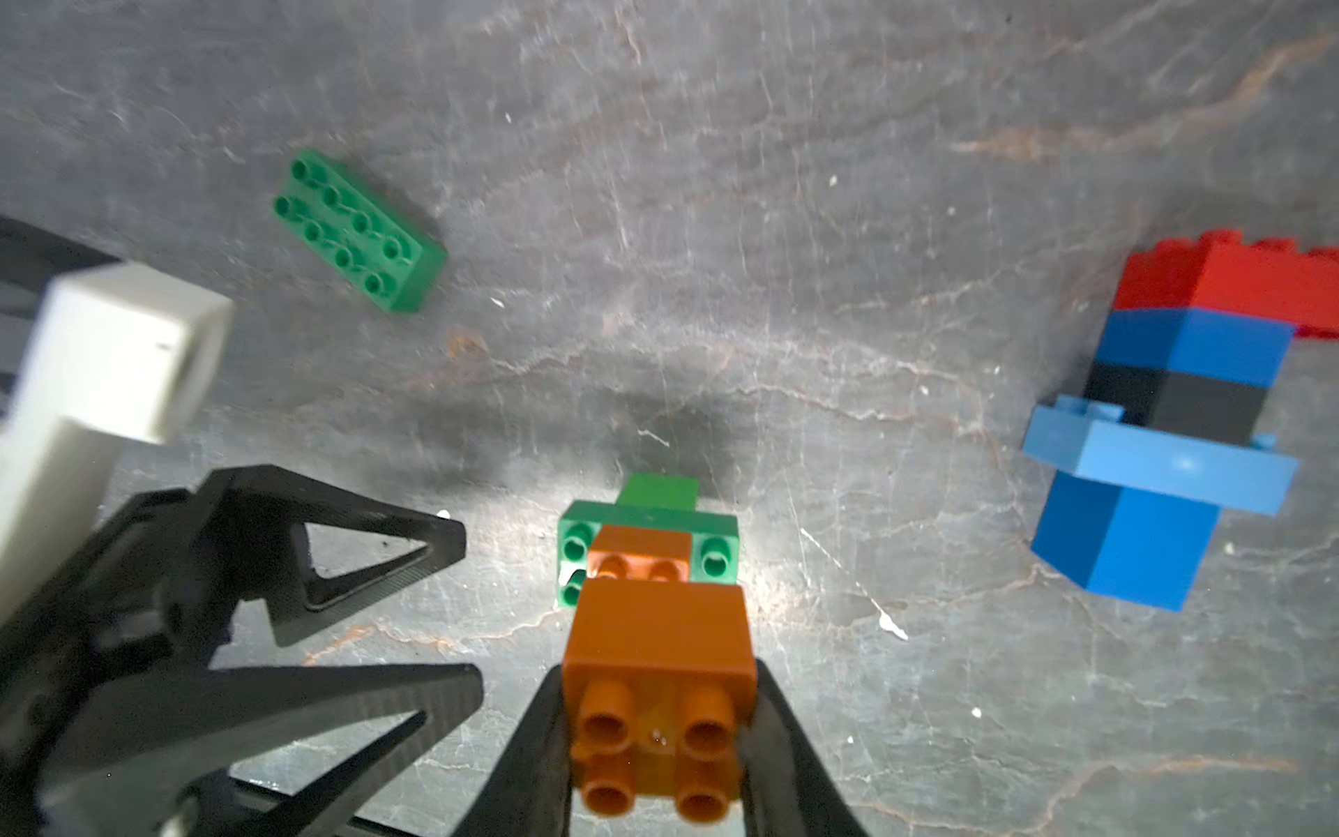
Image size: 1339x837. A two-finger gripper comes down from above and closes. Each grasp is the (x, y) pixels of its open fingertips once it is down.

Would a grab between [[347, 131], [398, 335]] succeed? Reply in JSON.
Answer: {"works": true}

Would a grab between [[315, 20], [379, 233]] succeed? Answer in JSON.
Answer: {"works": false, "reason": "finger_hits_object"}

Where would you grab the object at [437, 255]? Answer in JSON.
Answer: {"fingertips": [[341, 289], [399, 179]]}

